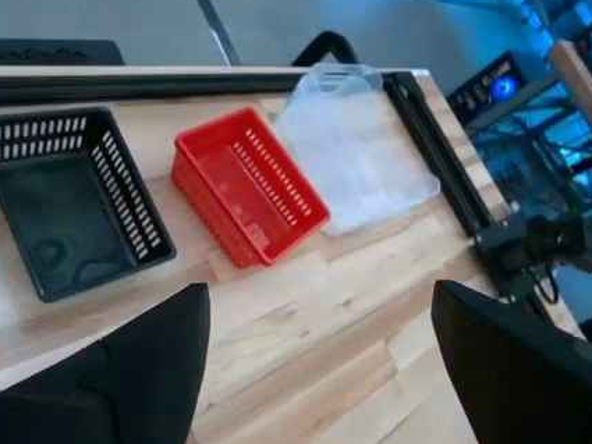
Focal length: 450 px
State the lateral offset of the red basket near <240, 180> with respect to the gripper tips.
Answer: About 58 mm left.
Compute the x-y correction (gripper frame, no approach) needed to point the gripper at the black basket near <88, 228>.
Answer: Move 185 mm left and 88 mm down.
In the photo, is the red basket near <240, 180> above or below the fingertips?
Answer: The red basket near <240, 180> appears above the fingertips in the photo.
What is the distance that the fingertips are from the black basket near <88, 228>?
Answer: approx 352 mm
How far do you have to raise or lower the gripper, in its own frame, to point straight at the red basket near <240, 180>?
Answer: The gripper should go 76 mm down.
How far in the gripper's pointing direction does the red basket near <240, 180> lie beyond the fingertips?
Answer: Roughly 416 mm ahead of the tips.
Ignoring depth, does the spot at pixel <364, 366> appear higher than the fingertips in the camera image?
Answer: No.
